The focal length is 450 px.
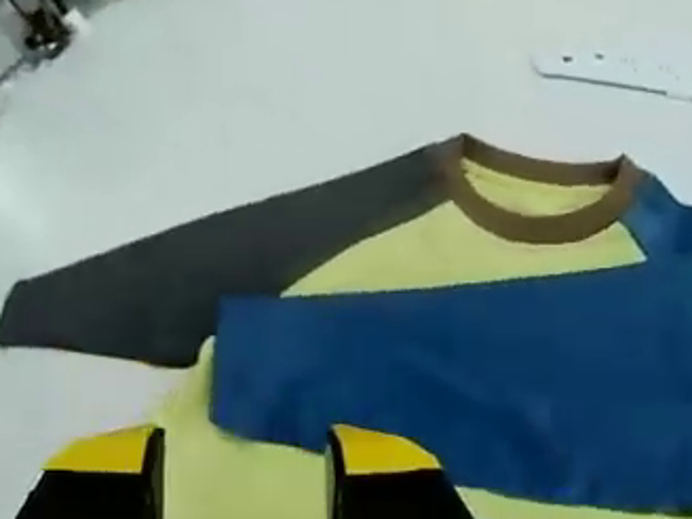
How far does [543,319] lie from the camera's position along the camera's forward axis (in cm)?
22.7

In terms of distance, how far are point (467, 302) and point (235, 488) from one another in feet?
0.539

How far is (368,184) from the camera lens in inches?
12.76

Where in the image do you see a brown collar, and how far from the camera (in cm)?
(536, 197), 27.2 cm

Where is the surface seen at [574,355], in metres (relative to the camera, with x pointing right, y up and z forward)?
(0.122, -0.050, 0.210)

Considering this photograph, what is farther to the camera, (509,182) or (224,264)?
(224,264)

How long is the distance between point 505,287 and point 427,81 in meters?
0.226

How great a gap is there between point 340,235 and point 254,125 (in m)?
0.191

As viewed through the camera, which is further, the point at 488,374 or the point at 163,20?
the point at 163,20

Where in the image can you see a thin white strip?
[674, 87]

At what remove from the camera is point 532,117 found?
321mm

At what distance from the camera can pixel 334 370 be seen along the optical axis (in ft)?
0.800

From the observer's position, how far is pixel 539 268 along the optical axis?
0.808 feet

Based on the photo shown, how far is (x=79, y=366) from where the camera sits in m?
0.309

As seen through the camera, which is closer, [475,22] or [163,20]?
[475,22]

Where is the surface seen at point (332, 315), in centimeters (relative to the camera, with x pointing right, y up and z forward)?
(-0.8, -3.3, 26.2)

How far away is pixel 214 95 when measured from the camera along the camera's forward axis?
499 millimetres

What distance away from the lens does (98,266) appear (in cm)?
37.3

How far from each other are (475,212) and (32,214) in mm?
545
